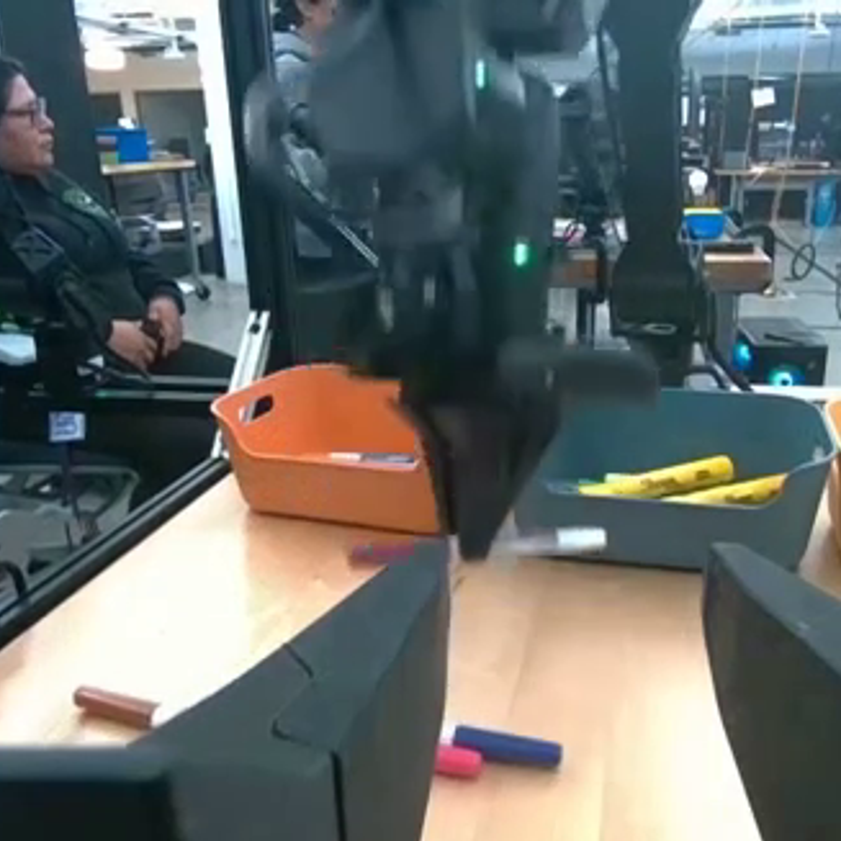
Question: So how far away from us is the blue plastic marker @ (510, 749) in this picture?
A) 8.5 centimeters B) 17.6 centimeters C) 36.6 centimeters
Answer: C

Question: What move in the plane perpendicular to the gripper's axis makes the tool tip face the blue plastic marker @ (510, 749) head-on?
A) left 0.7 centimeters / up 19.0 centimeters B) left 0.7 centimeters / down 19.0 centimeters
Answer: B

